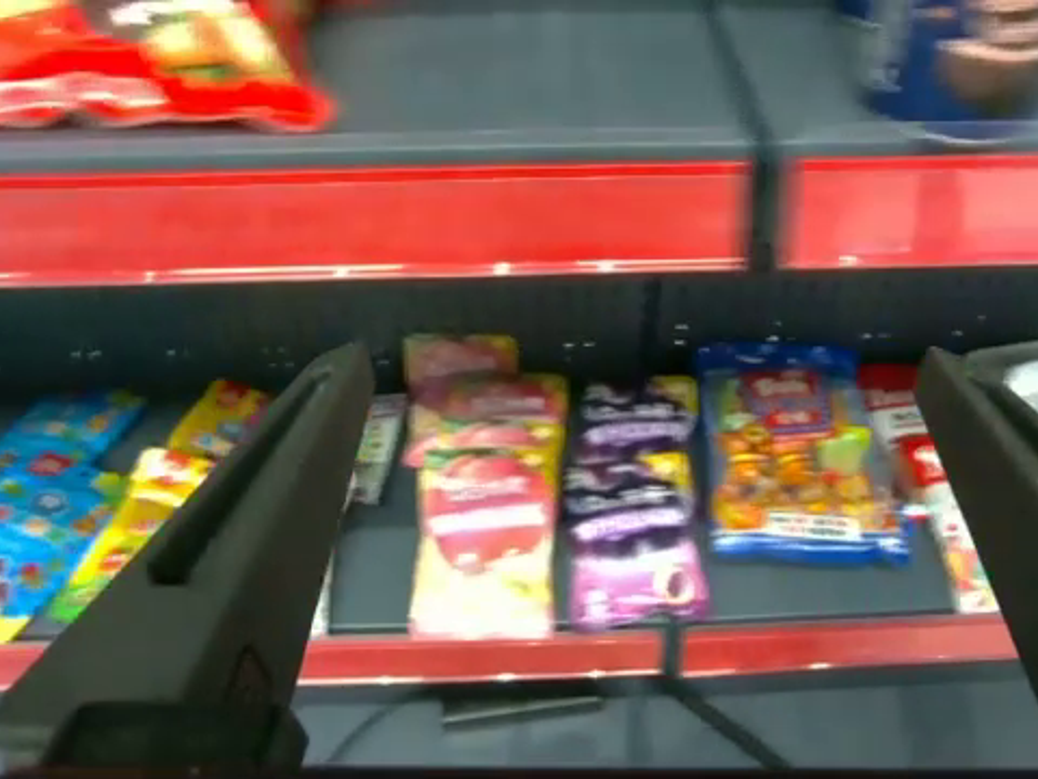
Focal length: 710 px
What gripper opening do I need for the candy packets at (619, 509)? approx. 11.6 cm
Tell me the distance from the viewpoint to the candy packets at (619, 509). approx. 62.2 cm
